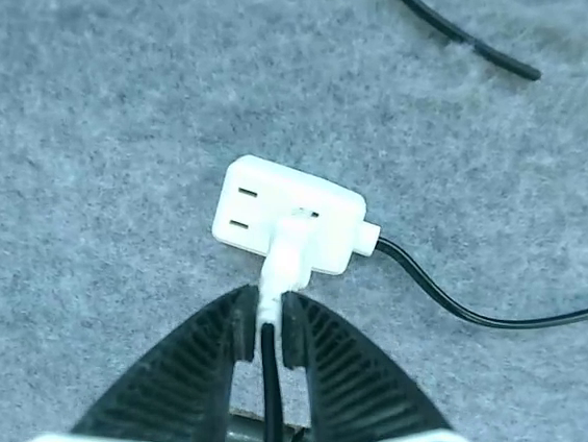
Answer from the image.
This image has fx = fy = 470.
(1) Report the point-to-point distance between the surface at 397,317 and the surface at 385,296. [centimetres] Format: JSON
Solution: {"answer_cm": 0.9}
(2) The surface at 577,345 is how far from the camera, in centimetres? Format: JSON
Solution: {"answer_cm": 15.9}
(3) The surface at 397,317 vs the surface at 381,387: is the first one farther from the camera? Format: JSON
Solution: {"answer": true}
(4) Is the surface at 161,393 in front of the surface at 505,389, as seen from the camera? Format: JSON
Solution: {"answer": true}
(5) Quick sanity check: the surface at 541,379 more than 30 cm out from the camera? Format: JSON
Solution: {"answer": false}
(6) Looking at this photo, what's the depth of the surface at 385,296, in centimetres? Format: JSON
Solution: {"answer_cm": 15.8}
(7) what's the real distance the surface at 541,379 to the surface at 505,389
[centimetres] Format: JSON
Solution: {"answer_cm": 1.3}
